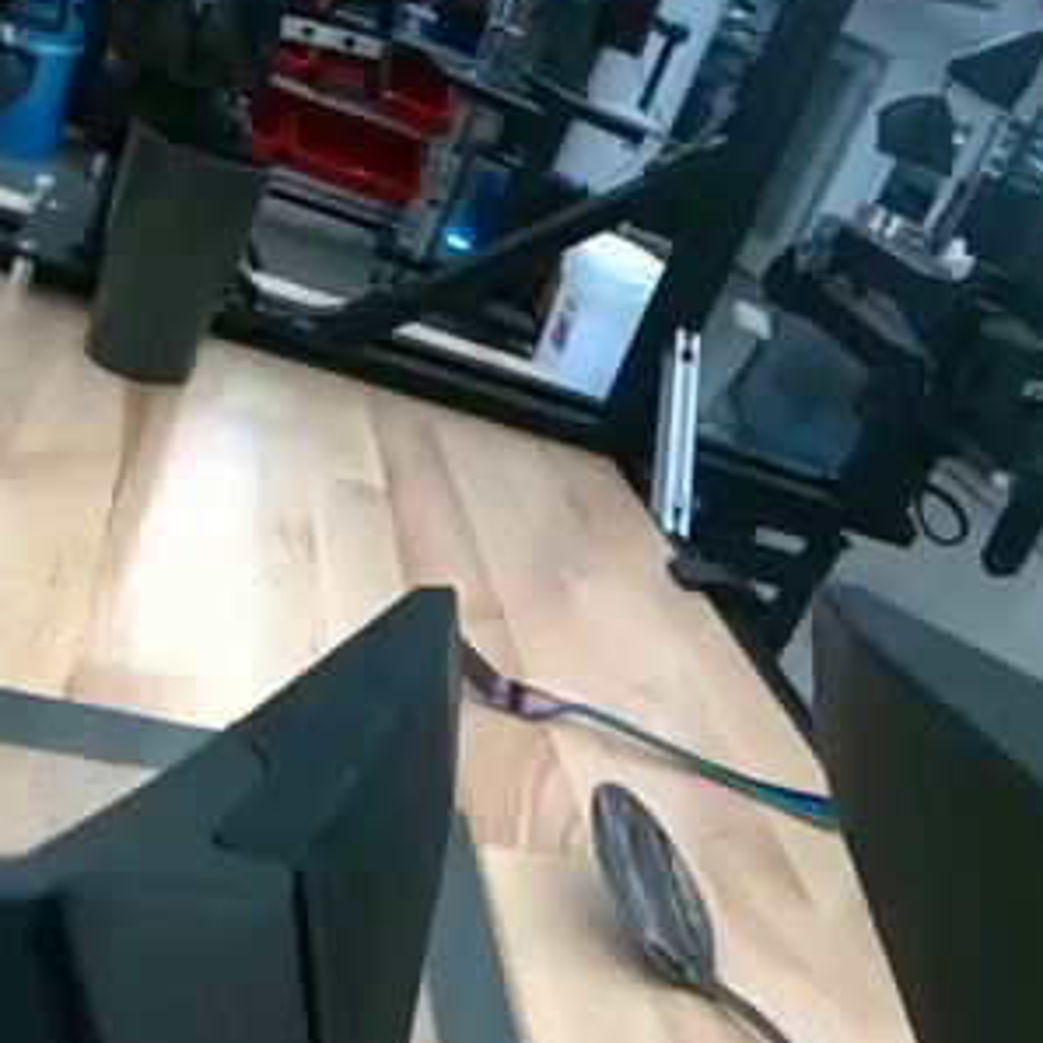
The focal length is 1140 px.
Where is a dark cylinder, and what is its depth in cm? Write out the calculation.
Position in the image: (187, 194)
Edge pixels: (123, 373), (200, 155)
Apparent size = √((200 − 123)² + (373 − 155)²) = 231 px
Physical size ≈ 12.6 cm
Distance from the camera = focal length × physical size / apparent size = 1140 × 12.6 / 231 = 62.2 cm
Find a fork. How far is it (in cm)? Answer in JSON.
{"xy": [505, 694], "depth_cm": 47.3}
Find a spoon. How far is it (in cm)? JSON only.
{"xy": [645, 869], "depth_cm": 37.4}
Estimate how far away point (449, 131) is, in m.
4.298
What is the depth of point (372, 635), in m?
0.094
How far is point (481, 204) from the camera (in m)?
4.331
